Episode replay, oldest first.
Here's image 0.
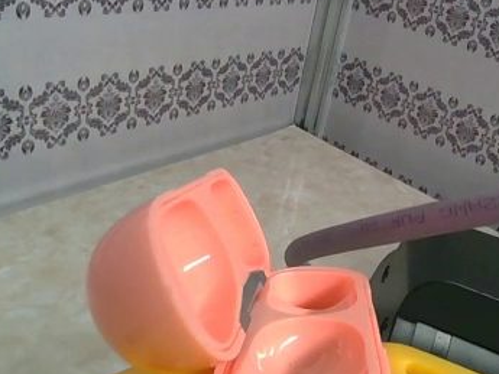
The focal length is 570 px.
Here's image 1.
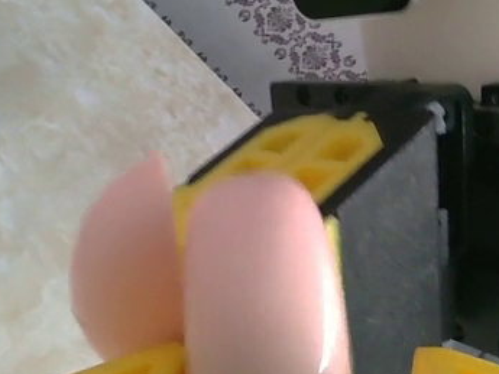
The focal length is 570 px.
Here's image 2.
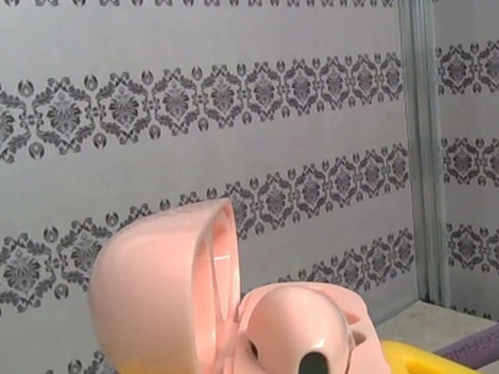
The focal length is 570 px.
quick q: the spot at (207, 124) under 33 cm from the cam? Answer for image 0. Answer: no
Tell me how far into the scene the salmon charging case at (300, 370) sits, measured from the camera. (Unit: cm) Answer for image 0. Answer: roughly 7.5 cm
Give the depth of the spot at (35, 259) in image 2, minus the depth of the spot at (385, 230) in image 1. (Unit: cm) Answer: 42.8 cm
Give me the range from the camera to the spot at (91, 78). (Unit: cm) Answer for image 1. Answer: roughly 47.2 cm
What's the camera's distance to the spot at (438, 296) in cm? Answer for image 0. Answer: roughly 16.0 cm
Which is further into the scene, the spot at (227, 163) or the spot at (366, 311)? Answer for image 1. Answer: the spot at (227, 163)
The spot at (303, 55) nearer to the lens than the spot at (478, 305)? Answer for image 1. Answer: no
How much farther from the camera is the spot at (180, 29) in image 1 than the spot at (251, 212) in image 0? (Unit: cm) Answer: 56.7 cm
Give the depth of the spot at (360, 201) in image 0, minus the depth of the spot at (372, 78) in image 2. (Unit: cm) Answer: -13.5 cm
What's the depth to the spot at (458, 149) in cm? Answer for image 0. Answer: roughly 72.5 cm
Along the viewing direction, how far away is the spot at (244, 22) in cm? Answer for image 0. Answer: roughly 70.5 cm
